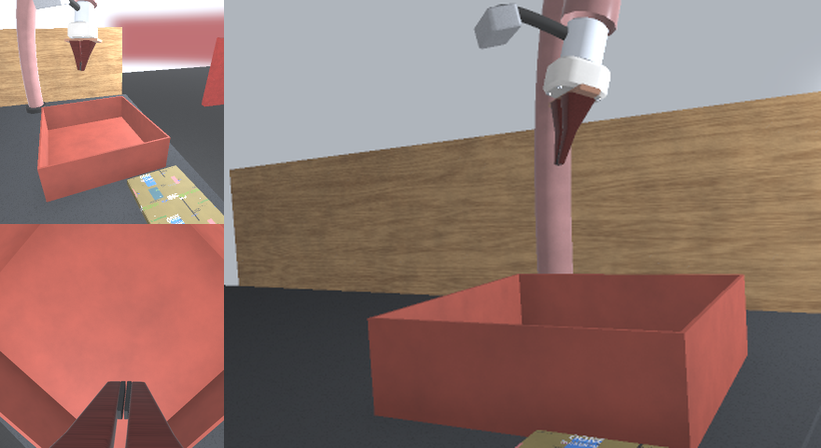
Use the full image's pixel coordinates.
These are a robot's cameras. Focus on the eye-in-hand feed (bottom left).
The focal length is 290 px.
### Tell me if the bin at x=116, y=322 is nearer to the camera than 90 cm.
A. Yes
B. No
A. Yes

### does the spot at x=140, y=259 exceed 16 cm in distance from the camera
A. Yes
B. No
A. Yes

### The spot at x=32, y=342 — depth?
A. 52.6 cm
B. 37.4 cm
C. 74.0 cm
B. 37.4 cm

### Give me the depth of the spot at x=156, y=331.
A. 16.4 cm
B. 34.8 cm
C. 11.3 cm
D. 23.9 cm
B. 34.8 cm

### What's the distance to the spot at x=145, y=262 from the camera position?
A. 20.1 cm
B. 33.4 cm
B. 33.4 cm

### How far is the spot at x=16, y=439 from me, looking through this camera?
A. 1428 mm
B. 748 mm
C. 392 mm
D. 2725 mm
A. 1428 mm

